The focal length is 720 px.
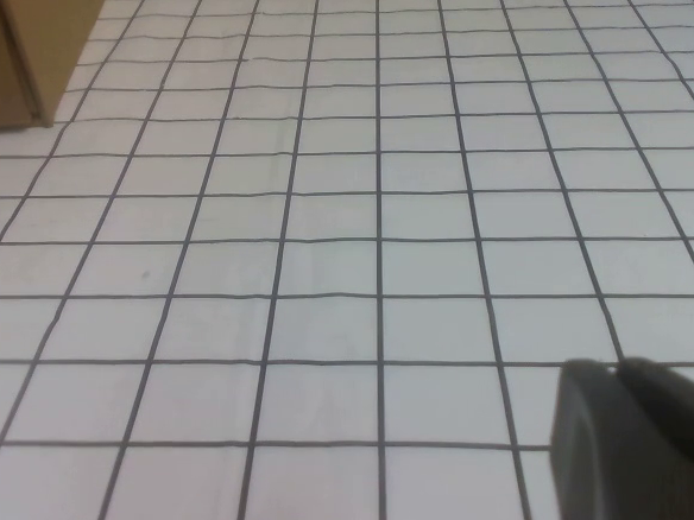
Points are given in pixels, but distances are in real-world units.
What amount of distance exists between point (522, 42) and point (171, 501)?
1.250 ft

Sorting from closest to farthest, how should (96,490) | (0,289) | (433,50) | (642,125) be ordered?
(96,490)
(0,289)
(642,125)
(433,50)

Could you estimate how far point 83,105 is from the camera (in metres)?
0.446

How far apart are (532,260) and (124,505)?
199 mm

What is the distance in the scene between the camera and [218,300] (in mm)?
314

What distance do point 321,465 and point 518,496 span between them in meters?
0.067

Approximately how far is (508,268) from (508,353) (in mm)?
50

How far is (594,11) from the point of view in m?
0.522

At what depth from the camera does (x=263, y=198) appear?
36.9cm

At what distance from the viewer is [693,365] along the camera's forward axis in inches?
11.05

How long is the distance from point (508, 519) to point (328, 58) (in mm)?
338

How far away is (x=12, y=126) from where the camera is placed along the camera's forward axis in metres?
0.425

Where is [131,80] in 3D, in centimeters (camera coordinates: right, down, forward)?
(-14.0, -11.7, 46.8)

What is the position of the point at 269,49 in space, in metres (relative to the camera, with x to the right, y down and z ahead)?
(-0.053, -0.145, 0.496)

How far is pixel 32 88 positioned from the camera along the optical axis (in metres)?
0.412

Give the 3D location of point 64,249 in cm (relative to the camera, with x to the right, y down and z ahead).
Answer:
(-13.5, -0.5, 34.4)

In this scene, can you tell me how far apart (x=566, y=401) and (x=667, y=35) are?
17.84 inches

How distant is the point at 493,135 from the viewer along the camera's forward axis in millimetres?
407

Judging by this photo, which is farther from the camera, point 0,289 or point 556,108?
point 556,108

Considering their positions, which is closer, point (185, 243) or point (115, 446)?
point (115, 446)

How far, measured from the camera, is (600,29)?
1.642ft

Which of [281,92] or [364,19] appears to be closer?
[281,92]

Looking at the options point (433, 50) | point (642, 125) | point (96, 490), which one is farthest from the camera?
point (433, 50)
